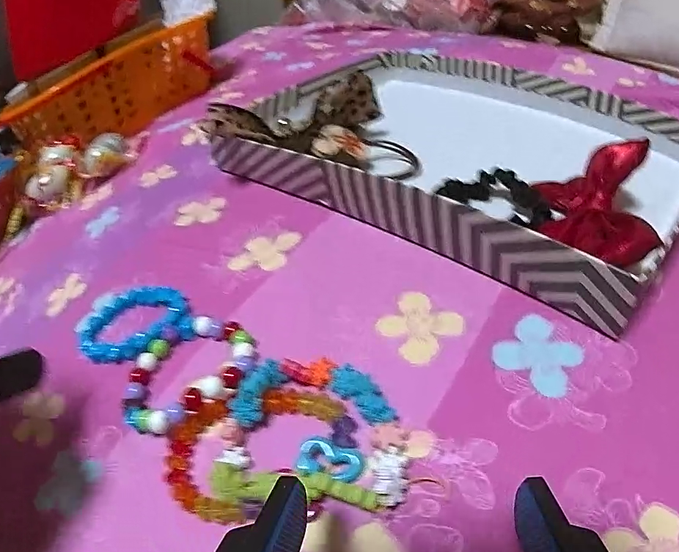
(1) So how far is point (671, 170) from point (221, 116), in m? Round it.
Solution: 0.33 m.
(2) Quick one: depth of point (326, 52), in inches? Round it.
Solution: 26 in.
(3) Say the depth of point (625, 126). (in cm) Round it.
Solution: 30 cm.
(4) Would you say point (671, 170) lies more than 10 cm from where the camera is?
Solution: Yes.
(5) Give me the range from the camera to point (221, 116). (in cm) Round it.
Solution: 30 cm.
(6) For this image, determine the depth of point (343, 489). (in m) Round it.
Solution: 0.14 m.
